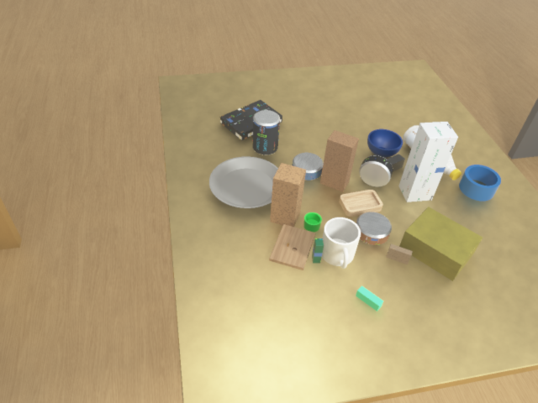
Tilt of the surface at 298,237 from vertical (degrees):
90
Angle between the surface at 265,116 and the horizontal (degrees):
0
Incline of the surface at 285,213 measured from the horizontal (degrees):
90
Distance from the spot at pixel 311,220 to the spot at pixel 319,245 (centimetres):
14.0
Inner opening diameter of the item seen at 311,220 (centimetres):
3.5
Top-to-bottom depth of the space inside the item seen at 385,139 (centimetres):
4.5
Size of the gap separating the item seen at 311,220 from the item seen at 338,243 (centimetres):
3.6
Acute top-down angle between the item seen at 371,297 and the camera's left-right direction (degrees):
42
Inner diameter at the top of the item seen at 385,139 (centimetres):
9.1
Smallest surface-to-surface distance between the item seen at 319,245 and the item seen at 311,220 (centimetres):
7.2
